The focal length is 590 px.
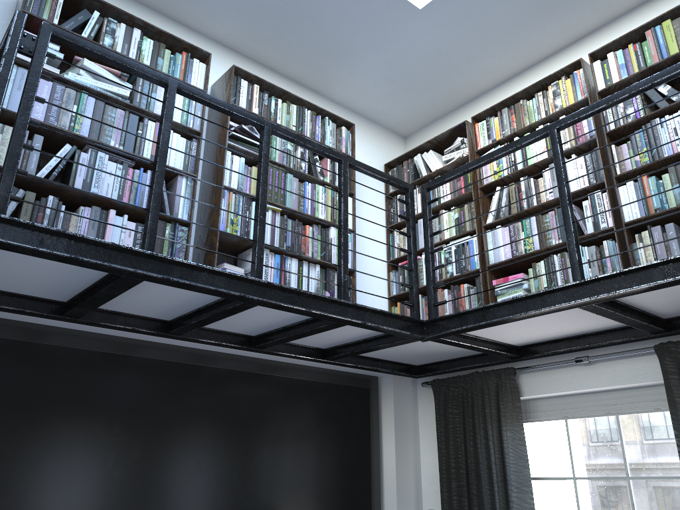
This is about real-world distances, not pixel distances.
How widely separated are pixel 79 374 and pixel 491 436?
244cm

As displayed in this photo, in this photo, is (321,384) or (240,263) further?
(321,384)

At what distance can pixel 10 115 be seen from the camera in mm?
2752

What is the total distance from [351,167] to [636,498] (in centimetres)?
236

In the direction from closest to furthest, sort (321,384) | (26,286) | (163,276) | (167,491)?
(163,276) → (26,286) → (167,491) → (321,384)

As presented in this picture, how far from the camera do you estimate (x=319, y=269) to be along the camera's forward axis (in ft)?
12.2

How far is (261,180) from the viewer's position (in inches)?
109

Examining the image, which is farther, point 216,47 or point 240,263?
point 216,47

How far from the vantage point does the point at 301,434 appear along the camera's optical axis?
373 cm

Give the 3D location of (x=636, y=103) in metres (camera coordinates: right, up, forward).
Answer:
(1.68, 0.72, 3.33)

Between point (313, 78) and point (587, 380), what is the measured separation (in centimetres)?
281

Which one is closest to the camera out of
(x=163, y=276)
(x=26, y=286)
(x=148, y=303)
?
(x=163, y=276)

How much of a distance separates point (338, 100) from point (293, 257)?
65.4 inches

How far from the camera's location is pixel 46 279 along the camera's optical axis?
2529 millimetres

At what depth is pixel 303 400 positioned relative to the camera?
381 cm

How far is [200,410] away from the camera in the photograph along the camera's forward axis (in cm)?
333

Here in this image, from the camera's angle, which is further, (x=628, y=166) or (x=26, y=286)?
(x=628, y=166)

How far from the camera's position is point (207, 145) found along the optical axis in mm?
3720

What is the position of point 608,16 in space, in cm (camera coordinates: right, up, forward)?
(176, 141, 386)

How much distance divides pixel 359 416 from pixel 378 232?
1.39 metres

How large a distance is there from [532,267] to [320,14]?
2149 mm

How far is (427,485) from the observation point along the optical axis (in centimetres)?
407

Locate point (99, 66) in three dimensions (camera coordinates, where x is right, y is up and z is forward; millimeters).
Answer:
(-1272, 870, 3110)
